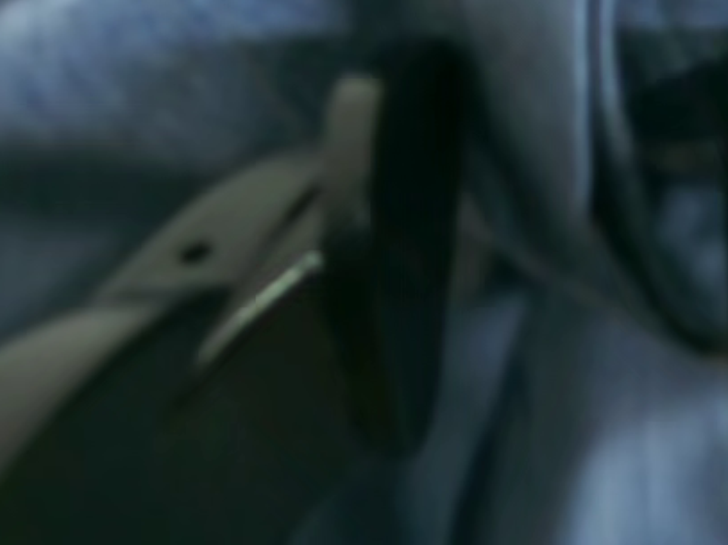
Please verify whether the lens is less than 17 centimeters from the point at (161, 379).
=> Yes.
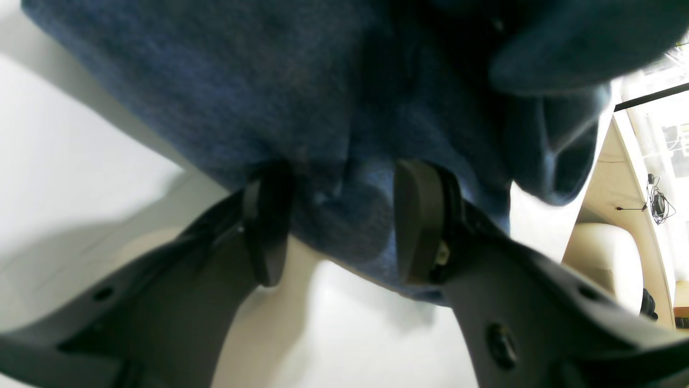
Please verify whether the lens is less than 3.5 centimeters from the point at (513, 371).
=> No.
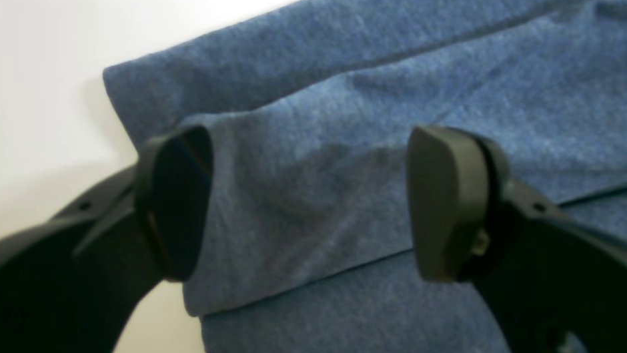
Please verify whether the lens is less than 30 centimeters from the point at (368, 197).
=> Yes.
